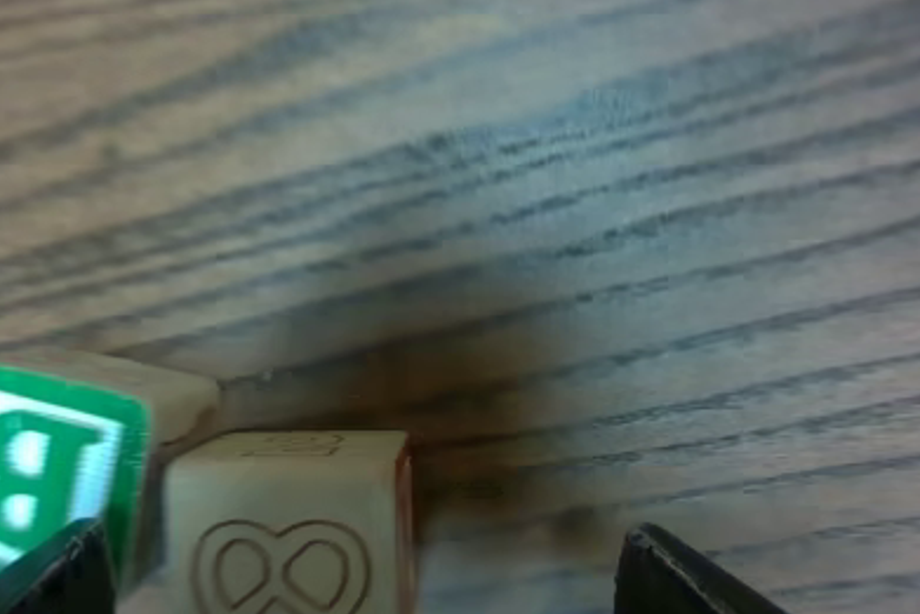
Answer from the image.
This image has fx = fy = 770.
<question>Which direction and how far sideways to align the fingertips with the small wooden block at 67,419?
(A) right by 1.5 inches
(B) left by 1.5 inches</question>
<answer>B</answer>
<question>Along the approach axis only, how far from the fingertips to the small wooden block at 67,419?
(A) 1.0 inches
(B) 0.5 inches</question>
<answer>B</answer>
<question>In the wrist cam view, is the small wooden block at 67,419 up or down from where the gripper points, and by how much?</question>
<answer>up by 0.5 inches</answer>
